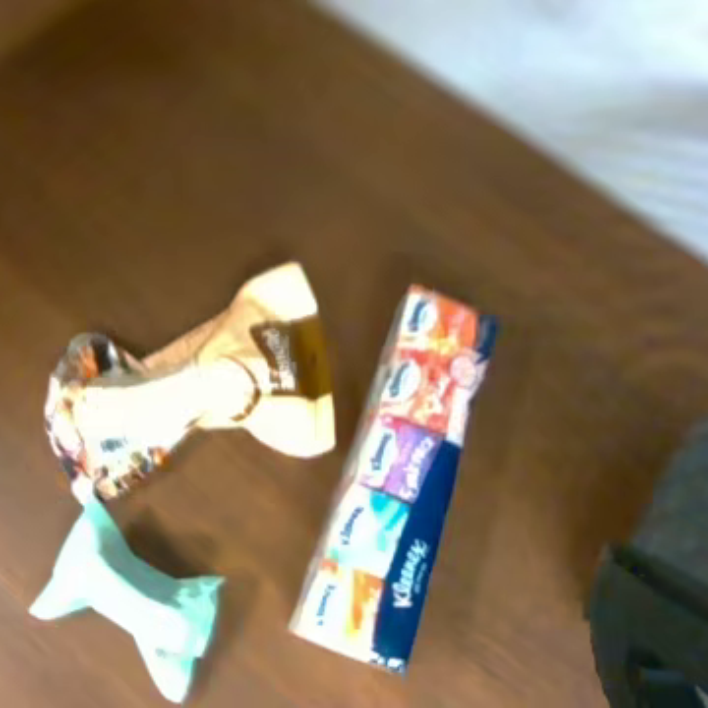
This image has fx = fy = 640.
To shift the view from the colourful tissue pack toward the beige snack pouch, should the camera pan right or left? left
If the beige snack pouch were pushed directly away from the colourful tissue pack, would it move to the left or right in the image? left
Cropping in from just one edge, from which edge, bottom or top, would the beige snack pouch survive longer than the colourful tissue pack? bottom
